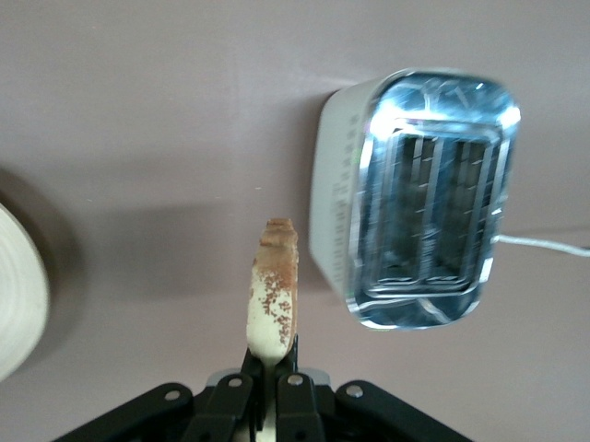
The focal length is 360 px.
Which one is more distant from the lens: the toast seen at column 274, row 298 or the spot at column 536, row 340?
the spot at column 536, row 340
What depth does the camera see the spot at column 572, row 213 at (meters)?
Roughly 0.585m from the viewpoint.
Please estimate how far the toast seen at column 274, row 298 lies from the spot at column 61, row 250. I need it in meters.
Around 0.429m, point to point.
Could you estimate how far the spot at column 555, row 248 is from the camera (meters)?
Looks like 0.595m.
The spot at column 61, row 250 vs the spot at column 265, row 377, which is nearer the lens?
Looks like the spot at column 265, row 377.
